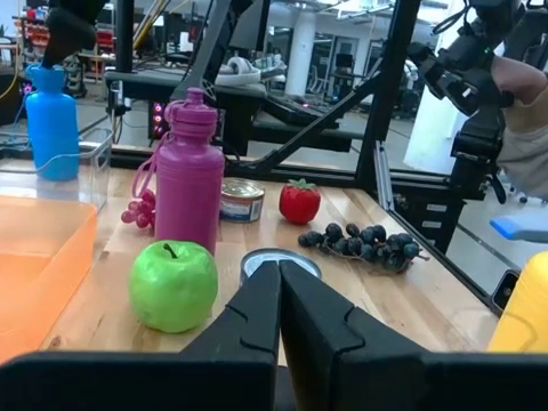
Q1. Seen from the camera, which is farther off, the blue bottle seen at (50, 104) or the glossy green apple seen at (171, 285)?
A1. blue bottle

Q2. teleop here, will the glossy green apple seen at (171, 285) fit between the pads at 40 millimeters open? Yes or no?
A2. no

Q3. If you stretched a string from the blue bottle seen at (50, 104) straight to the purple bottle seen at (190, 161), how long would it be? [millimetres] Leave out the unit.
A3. 270

